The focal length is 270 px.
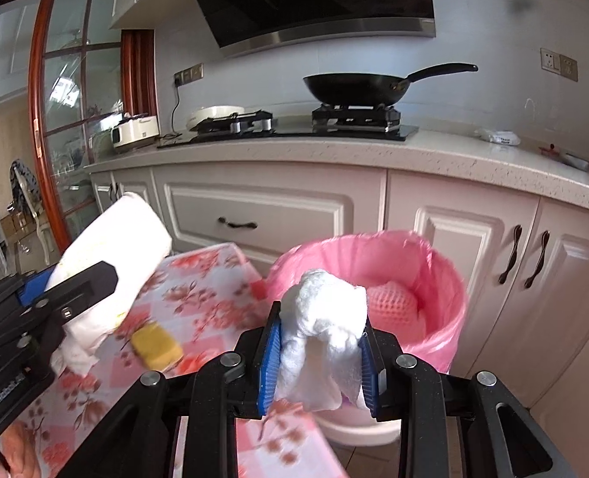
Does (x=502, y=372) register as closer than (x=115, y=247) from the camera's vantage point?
No

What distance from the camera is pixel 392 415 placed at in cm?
6.2

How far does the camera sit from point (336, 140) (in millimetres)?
461

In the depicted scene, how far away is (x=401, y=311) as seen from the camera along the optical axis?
350 millimetres

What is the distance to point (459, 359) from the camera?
1.751ft

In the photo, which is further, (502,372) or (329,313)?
(502,372)

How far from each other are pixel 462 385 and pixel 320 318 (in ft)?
0.180

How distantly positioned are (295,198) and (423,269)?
31.2 cm

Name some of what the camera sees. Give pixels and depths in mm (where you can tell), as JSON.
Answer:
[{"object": "black wok", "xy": [354, 87], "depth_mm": 567}, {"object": "pink-lined bin", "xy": [440, 271], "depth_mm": 319}, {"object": "pink mesh ball", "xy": [391, 303]}, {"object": "yellow sponge", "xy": [157, 345], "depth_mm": 275}]

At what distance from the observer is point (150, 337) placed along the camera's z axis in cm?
28.6

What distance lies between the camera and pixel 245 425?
0.215m

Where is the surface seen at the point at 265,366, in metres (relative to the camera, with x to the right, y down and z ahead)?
(-0.010, 0.040, 0.078)

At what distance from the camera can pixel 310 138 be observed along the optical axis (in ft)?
1.633

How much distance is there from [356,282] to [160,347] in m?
0.316

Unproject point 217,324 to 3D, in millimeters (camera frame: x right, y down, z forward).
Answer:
(-109, 118, 348)

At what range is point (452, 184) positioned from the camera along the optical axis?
0.387 m

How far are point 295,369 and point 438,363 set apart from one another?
213 mm

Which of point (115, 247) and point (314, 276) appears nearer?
point (314, 276)
